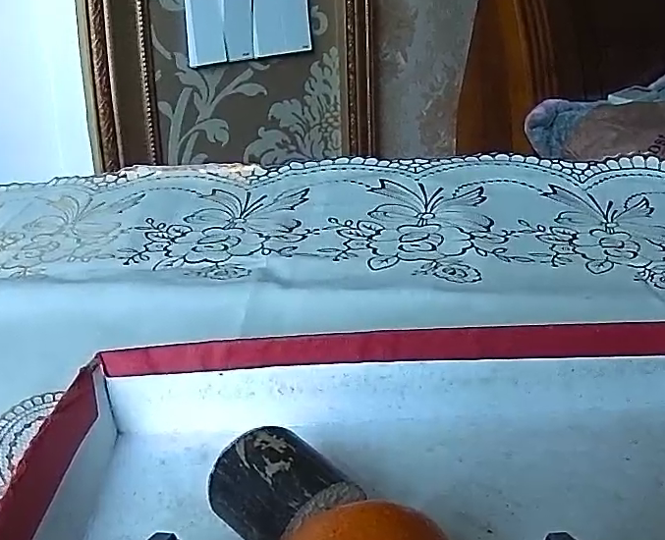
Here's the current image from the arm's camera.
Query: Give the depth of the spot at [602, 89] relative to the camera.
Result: 123.8cm
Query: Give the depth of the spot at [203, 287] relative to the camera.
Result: 37.2cm
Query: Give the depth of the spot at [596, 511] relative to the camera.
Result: 21.3cm
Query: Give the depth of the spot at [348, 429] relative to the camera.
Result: 25.7cm
